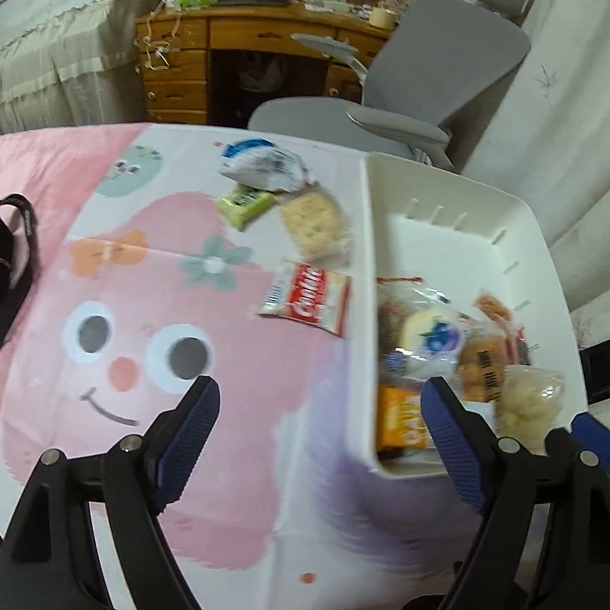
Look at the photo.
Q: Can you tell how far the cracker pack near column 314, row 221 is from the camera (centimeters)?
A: The cracker pack near column 314, row 221 sits about 32.5 cm away.
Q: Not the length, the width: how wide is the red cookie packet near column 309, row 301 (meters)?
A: The red cookie packet near column 309, row 301: about 0.077 m.
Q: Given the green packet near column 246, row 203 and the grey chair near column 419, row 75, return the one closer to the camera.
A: The nearer one is the green packet.
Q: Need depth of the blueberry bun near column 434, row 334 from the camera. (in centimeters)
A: I'd estimate 23.5 cm.
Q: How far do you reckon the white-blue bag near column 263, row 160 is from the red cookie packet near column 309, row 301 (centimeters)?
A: It comes to 17.4 cm.
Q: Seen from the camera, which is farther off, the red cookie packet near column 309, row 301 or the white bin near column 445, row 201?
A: The more distant is the white bin.
